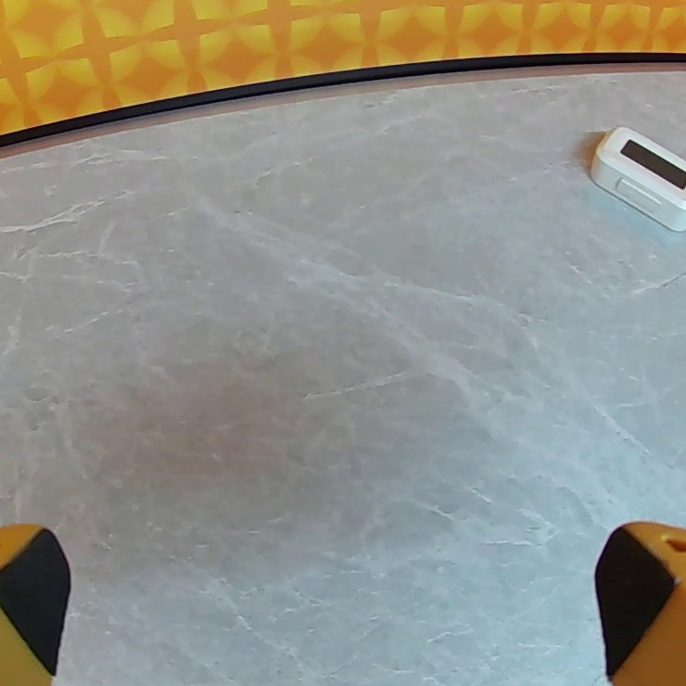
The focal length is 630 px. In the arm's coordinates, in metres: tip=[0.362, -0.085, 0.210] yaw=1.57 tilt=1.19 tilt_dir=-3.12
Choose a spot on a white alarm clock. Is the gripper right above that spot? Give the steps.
White alarm clock: pixel (639, 171)
Spot straight below the gripper: (313, 641)
Error right in the picture: about 0.240 m
Error up in the picture: about 0.274 m
Picture right, in the arm's axes = (cos(yaw), sin(yaw)) = (cos(1.57), sin(1.57)) = (0.001, 1.000)
Picture up, in the arm's axes = (-sin(yaw), cos(yaw)) = (-1.000, 0.001)
Move = error right * picture right + error up * picture up = 0.240 * (0.001, 1.000) + 0.274 * (-1.000, 0.001) = (-0.274, 0.240) m
New position = tip + move = (0.362, -0.085) + (-0.274, 0.240) = (0.088, 0.155) m
Length of the move = sqrt((-0.274)^2 + 0.240^2) = 0.364 m
Lined up (within 0.02 m)? 0.364 >= 0.02, so no
